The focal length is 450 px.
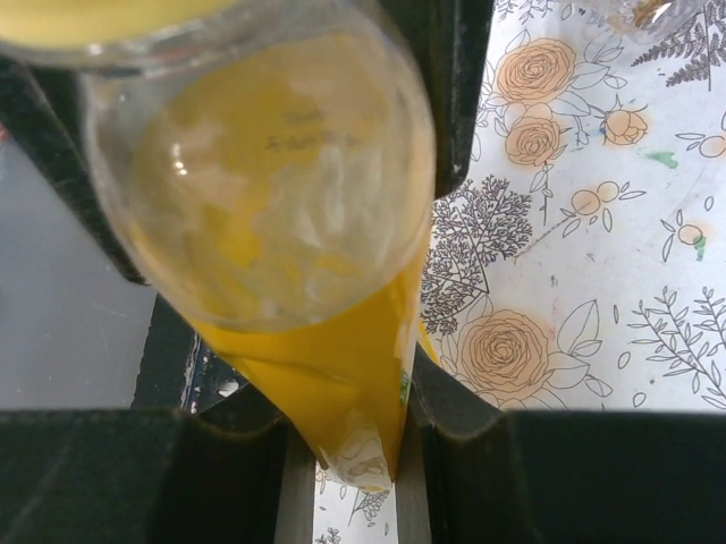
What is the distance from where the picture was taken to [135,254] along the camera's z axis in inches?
2.31

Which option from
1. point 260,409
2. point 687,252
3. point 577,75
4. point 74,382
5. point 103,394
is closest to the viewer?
point 260,409

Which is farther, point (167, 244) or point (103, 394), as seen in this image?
point (103, 394)

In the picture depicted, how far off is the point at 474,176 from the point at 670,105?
0.292ft

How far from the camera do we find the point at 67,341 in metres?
0.37

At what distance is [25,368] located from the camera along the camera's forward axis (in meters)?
0.39

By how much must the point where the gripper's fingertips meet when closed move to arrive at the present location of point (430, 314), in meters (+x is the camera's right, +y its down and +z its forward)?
(0.035, -0.001, 0.072)

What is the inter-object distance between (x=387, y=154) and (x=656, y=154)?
0.610 feet

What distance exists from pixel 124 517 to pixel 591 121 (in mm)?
236

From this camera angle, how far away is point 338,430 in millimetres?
84

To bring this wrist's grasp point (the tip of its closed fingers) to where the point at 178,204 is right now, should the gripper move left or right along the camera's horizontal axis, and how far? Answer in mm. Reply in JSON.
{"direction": "left", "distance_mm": 21}

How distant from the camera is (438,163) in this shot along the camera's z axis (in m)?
0.07

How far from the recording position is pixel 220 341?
61mm

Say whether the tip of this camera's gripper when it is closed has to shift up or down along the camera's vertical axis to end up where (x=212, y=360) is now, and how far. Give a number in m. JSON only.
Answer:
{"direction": "down", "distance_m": 0.035}

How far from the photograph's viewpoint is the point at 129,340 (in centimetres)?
33.0

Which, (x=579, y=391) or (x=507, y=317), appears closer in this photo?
(x=579, y=391)

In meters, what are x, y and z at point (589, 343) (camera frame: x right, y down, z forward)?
(0.094, 0.028, 0.185)

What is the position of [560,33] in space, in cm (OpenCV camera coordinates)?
(10.3, -12.7, 22.9)

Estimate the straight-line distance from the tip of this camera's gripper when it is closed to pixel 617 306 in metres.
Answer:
0.11

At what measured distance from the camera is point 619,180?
0.20 m

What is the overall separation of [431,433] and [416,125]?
44 mm

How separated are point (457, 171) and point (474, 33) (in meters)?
0.02

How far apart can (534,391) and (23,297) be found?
47.0 cm

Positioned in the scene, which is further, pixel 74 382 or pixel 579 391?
pixel 74 382

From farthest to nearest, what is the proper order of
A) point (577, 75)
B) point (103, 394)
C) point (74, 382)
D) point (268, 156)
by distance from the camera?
point (74, 382) > point (103, 394) > point (577, 75) > point (268, 156)

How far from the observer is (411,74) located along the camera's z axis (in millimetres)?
62

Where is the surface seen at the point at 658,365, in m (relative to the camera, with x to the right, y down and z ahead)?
(0.114, 0.034, 0.171)
